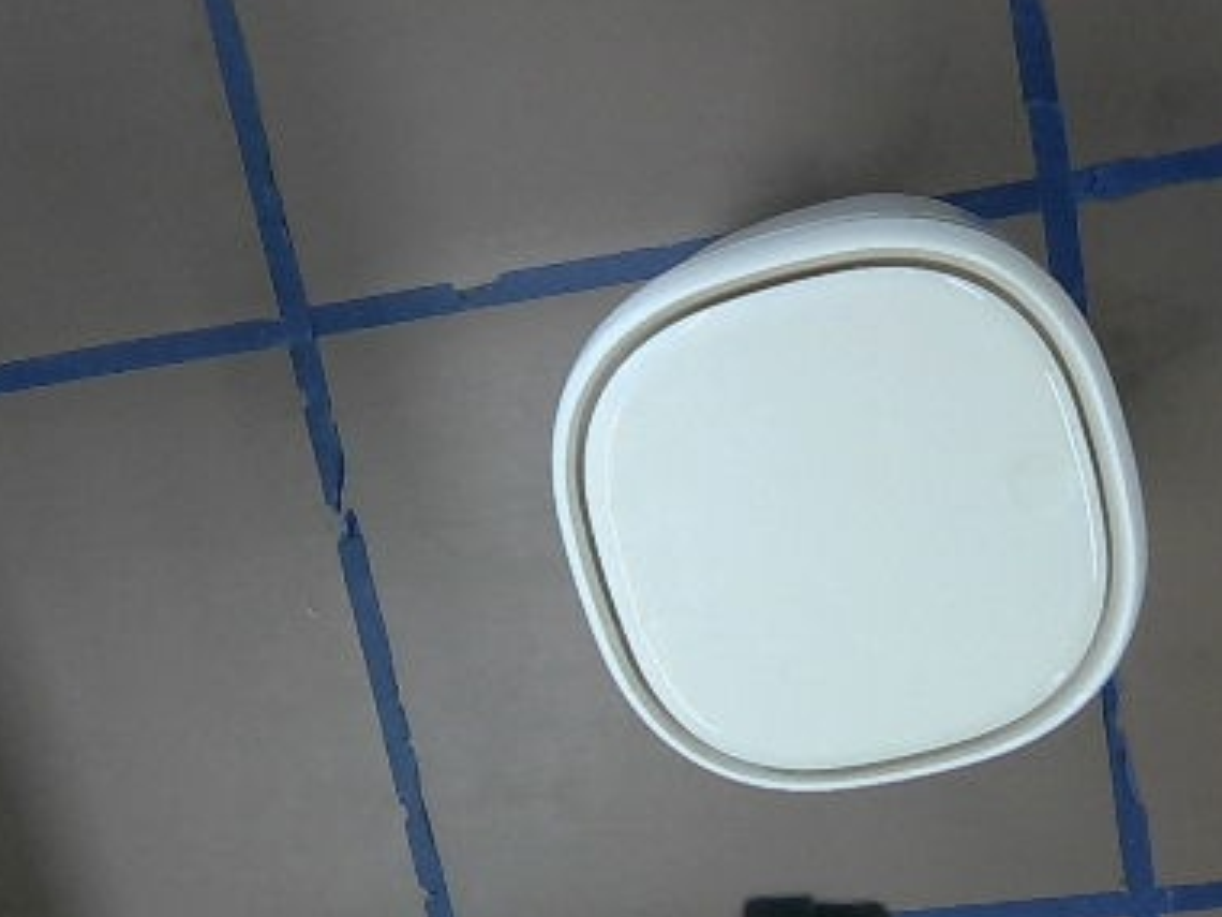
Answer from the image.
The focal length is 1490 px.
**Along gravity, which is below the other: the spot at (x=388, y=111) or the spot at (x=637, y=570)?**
the spot at (x=388, y=111)

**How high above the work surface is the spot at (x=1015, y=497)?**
133 millimeters

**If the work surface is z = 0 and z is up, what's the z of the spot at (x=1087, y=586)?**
134 millimeters

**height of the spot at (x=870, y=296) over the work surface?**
134 millimeters

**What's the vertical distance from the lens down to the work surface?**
458 millimeters

